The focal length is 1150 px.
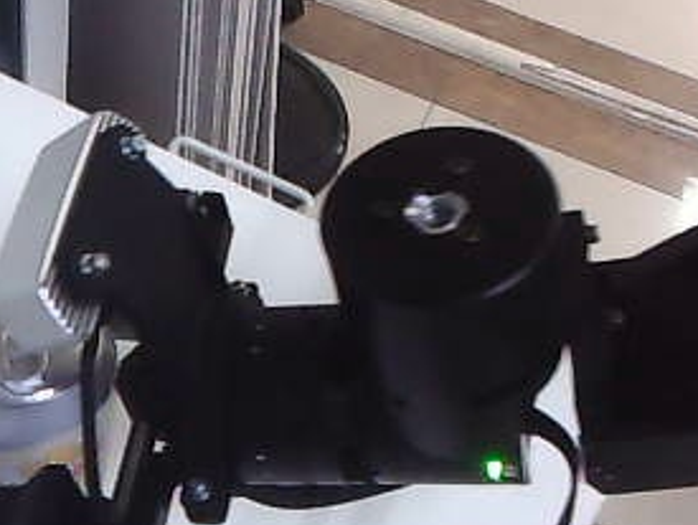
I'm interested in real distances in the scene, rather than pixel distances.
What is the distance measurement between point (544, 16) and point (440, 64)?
0.240 metres

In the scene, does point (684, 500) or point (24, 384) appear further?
point (684, 500)

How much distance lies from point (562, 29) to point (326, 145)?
0.593 m

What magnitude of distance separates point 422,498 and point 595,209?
1246mm

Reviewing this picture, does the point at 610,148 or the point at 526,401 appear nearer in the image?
the point at 526,401

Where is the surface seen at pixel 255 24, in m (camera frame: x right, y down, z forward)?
(-0.091, -0.233, 1.107)

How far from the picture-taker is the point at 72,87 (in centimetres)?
118.2

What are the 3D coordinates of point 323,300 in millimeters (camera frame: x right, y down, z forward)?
(-12, 18, 554)

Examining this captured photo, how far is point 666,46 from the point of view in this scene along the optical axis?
195.9 centimetres

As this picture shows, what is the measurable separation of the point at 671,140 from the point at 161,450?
5.217 feet

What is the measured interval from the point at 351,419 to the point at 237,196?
0.848 ft

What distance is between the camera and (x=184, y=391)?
34.7 centimetres

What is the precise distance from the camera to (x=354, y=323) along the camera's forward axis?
0.306m

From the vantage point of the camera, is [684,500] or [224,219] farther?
[684,500]

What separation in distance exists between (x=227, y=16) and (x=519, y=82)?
866 mm

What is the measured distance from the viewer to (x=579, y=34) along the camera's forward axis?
1937 mm

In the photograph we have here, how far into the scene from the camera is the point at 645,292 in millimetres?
348

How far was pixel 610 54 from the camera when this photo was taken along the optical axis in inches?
75.50

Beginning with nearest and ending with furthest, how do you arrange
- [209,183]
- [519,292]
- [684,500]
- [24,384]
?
[519,292] → [24,384] → [209,183] → [684,500]

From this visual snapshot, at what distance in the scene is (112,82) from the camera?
1.151 meters

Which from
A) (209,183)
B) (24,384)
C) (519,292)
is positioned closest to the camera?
(519,292)

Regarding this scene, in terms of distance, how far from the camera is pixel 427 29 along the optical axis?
6.145 ft

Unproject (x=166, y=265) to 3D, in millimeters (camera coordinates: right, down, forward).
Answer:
(-55, 1, 342)
